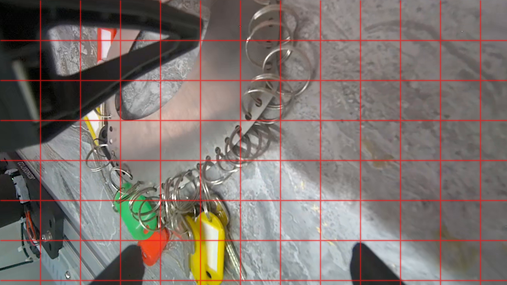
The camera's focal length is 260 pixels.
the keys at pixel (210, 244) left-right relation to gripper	Left.
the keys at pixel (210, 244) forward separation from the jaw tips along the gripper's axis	0.048 metres.
